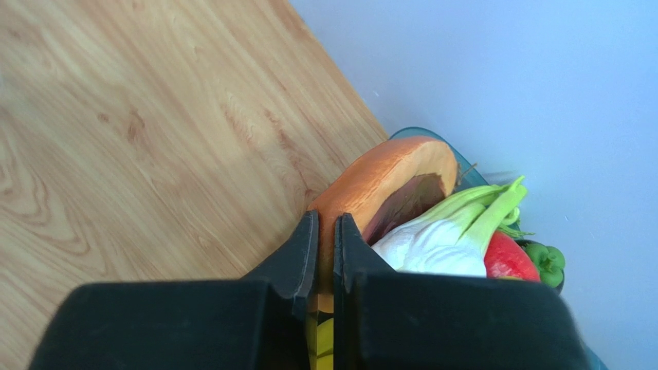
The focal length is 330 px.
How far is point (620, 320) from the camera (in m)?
0.390
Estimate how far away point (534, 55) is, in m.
0.289
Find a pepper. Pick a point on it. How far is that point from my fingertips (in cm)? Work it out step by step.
Where the fingertips would meet: at (323, 222), depth ≈ 14.9 cm
Pepper: at (547, 257), depth ≈ 30.8 cm
Ahead = object depth - fingertip depth = 30.8 - 14.9 = 15.9 cm
Right of the fingertips ≈ 20.9 cm
Down from the fingertips ≈ 5.2 cm
Distance = sqrt(ahead^2 + right^2 + down^2) = sqrt(15.9^2 + 20.9^2 + 5.2^2) = 26.8 cm
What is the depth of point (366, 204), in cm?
14.3
